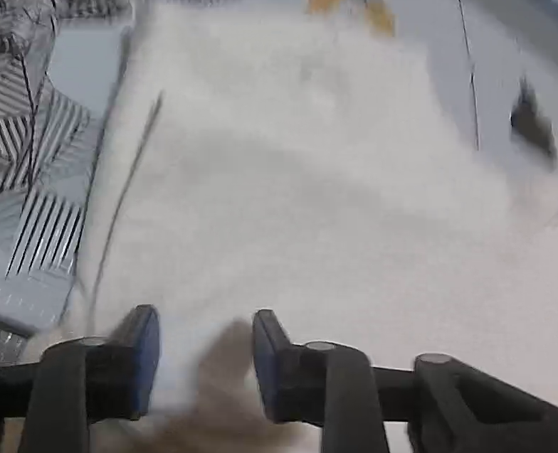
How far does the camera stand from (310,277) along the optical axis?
0.714ft

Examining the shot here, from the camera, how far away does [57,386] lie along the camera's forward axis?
8.2 cm

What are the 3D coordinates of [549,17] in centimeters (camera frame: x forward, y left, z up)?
(45.5, -28.1, 20.3)

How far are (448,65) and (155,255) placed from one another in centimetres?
23.6

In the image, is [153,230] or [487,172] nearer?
[153,230]

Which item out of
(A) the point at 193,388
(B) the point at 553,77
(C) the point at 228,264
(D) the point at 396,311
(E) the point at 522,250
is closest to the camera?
(A) the point at 193,388

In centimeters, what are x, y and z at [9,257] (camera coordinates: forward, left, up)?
(16.1, 9.0, -1.1)

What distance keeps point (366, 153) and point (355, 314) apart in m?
0.081

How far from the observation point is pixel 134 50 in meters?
0.210

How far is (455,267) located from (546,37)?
304 millimetres

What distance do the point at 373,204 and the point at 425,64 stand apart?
116 millimetres

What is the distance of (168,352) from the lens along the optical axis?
0.178 meters

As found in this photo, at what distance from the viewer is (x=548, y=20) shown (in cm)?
44.9

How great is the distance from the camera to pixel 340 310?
0.220 metres

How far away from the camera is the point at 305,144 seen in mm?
239

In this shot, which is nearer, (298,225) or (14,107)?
(14,107)

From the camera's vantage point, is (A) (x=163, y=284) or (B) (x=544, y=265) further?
(B) (x=544, y=265)

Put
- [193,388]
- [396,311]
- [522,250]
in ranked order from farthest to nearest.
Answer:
[522,250] > [396,311] > [193,388]

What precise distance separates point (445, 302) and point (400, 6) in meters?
0.191

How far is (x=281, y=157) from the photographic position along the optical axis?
0.230m

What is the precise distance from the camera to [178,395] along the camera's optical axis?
17.1 centimetres

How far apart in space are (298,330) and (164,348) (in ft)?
0.182

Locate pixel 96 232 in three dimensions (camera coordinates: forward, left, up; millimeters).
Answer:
(179, 64, -2)
